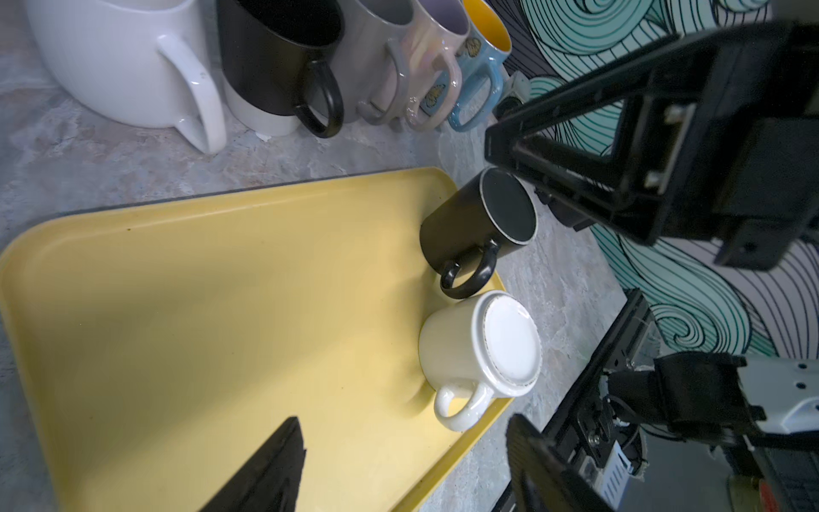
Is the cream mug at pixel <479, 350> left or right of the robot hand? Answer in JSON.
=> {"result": "right"}
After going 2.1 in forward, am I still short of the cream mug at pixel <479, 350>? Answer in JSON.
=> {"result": true}
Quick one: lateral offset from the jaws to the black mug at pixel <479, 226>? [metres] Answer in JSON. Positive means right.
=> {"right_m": 0.071}
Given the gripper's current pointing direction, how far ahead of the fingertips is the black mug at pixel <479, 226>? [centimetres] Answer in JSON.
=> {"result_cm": 18.6}
